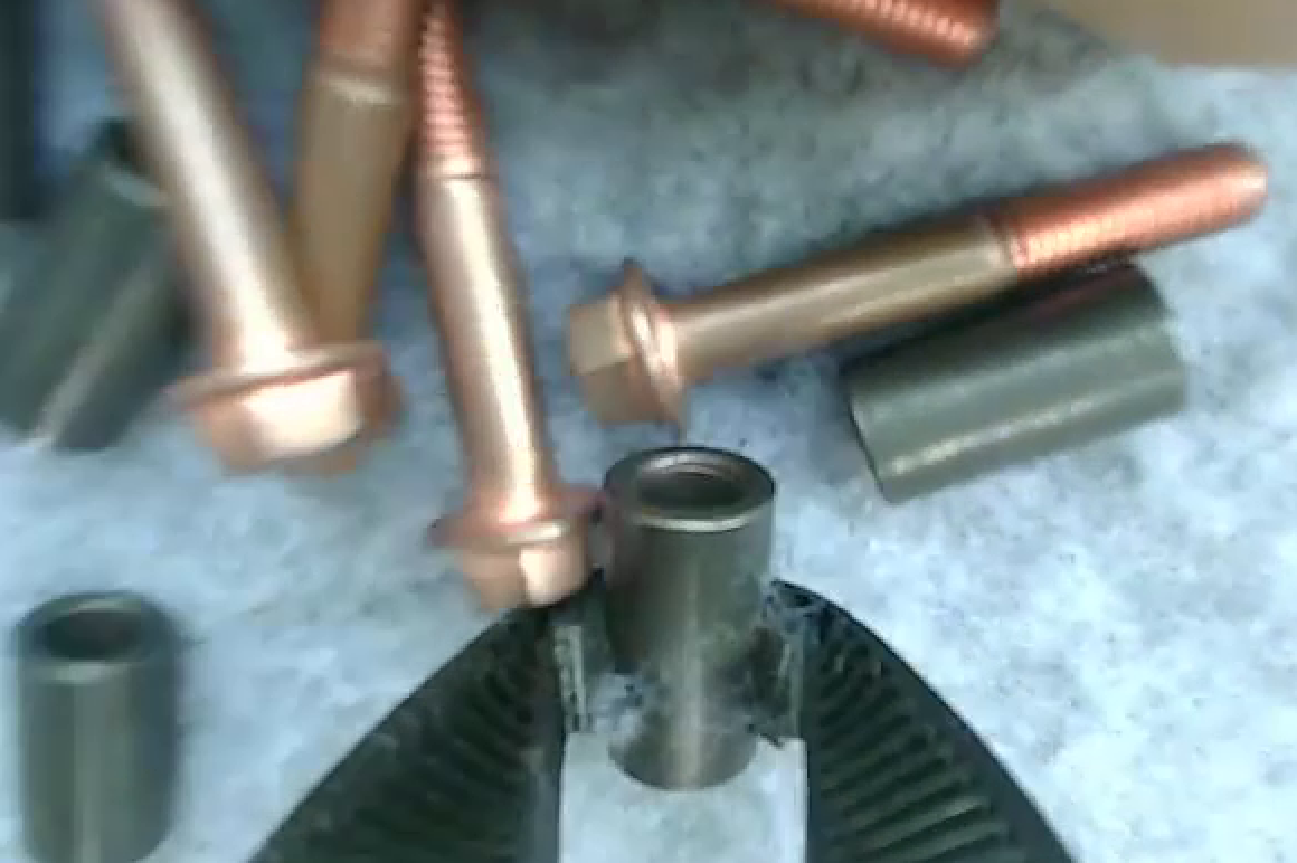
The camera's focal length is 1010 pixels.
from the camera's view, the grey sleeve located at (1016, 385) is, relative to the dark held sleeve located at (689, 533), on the right.
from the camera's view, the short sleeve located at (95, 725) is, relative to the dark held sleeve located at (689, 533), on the left.
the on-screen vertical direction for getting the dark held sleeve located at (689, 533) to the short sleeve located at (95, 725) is down
